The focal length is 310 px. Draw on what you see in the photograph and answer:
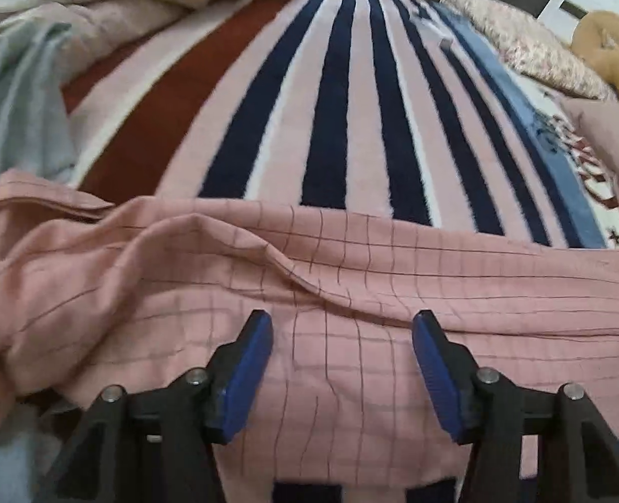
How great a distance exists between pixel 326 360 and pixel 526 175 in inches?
11.92

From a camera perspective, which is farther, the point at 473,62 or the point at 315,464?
the point at 473,62

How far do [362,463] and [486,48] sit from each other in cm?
81.0

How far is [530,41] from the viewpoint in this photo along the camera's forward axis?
451 millimetres

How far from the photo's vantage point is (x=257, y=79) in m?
0.285

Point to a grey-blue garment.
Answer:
(3, 108)

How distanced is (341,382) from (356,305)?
0.040 metres

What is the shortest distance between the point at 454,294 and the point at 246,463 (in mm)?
152

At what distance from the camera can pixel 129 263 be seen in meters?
0.126

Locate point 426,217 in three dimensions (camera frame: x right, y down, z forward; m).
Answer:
(0.087, -0.025, 0.218)

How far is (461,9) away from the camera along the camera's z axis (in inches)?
26.60

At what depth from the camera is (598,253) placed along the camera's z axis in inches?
8.52

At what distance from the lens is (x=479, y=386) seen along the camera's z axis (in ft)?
0.229

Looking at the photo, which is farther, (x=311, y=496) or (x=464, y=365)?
(x=311, y=496)

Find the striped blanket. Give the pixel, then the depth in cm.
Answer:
(339, 98), 28.7 cm

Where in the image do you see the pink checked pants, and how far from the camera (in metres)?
(394,280), 0.173 metres

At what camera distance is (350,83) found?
31.0 cm

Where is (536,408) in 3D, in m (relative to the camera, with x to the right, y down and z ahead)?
(0.059, 0.044, 0.058)

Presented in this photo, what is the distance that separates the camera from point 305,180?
0.721 ft

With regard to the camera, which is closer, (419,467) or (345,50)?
(419,467)
